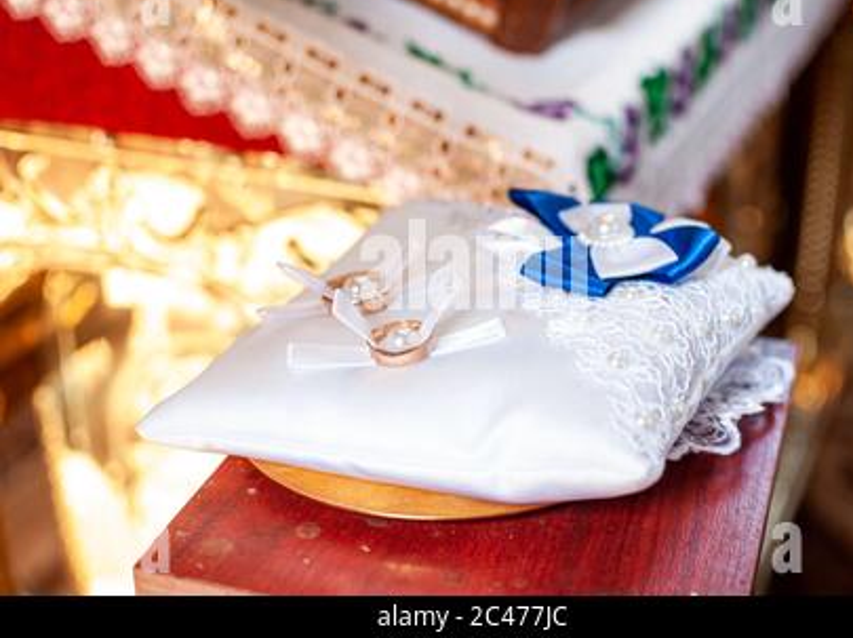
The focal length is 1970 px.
How far back from the lens is the blue ribbon bow at (613, 245) (cm)?

Somewhere near 70.8 cm.

Does the surface at (660, 72) lie farther from the camera than the white satin pillow? (yes/no)

yes

Is the surface at (498, 154) farther from the camera than the small gold ring at (359, 304)? (yes/no)

yes

